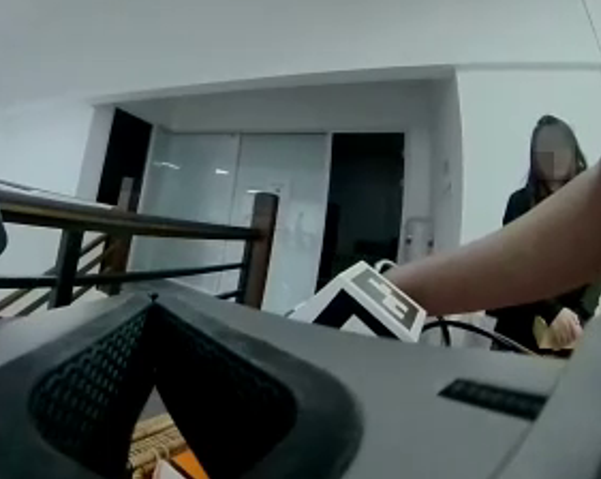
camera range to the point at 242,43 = 234 centimetres.
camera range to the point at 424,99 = 370 centimetres.
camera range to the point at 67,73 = 282 centimetres.
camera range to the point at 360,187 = 426 centimetres.
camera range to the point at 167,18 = 248 centimetres.
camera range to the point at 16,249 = 182 centimetres.
